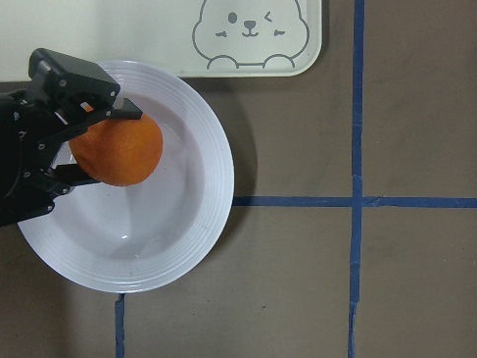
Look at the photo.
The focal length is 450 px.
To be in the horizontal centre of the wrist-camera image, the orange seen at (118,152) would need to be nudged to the right.
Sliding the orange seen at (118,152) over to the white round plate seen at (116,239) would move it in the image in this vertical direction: down.
